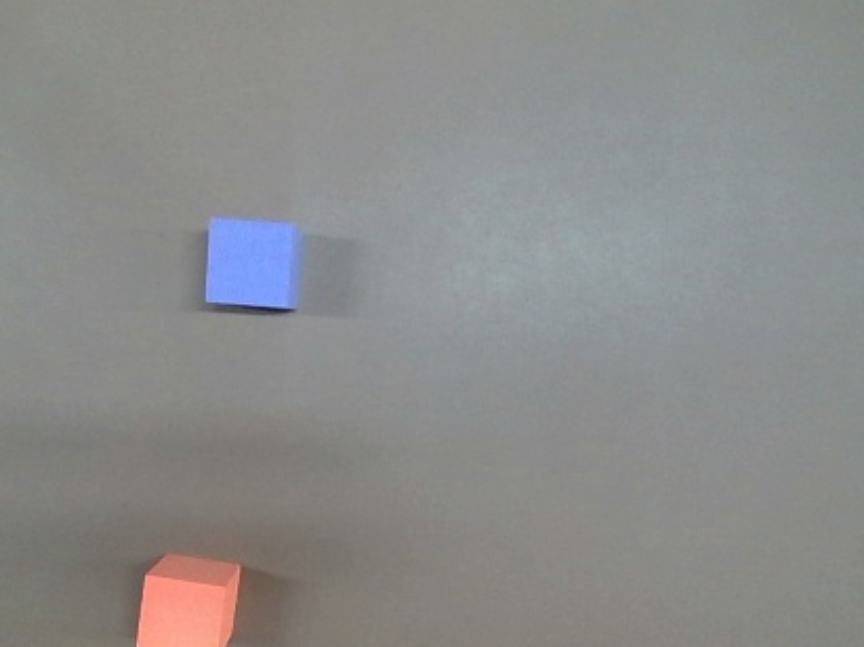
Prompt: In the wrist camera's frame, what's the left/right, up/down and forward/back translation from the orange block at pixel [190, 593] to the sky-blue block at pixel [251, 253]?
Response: right by 0.050 m, up by 0.249 m, back by 0.028 m

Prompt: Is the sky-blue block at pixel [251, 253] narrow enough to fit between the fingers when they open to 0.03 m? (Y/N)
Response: N

